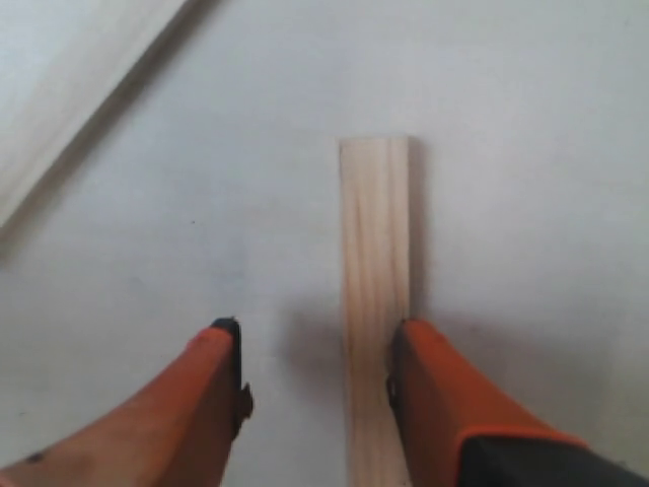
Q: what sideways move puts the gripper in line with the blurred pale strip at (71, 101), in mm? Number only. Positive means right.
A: -65
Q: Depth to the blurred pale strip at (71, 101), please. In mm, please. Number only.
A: 132
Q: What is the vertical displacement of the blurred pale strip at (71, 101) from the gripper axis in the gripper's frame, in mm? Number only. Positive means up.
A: +55
